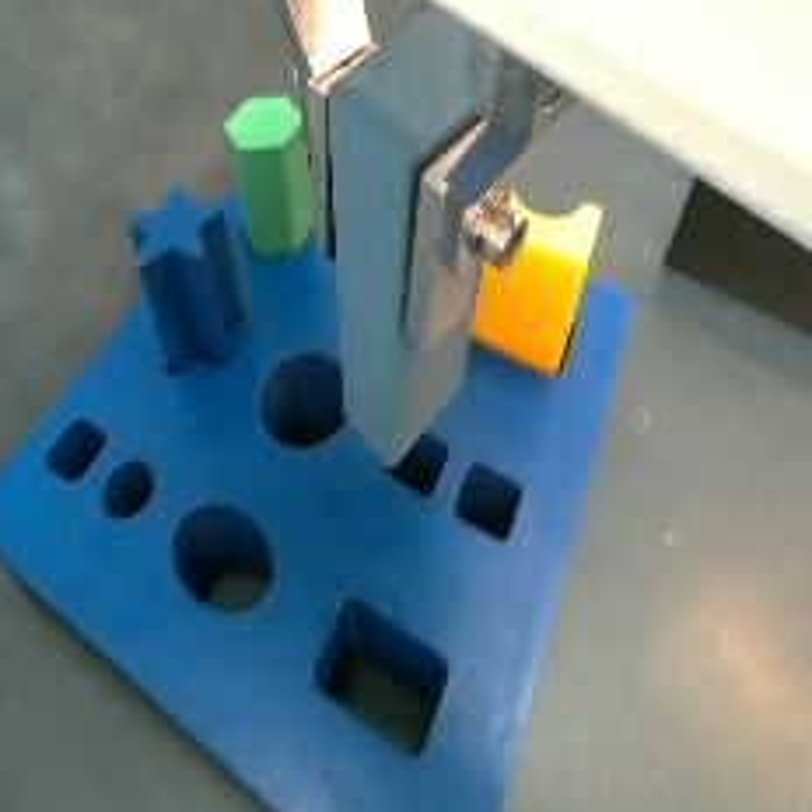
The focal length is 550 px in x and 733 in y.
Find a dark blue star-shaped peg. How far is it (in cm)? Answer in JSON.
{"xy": [183, 260], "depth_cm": 23.5}
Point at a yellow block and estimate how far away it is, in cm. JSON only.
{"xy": [526, 309], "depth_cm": 24.3}
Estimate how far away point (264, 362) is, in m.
0.267
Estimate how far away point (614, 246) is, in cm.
36.9
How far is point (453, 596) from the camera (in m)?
0.206
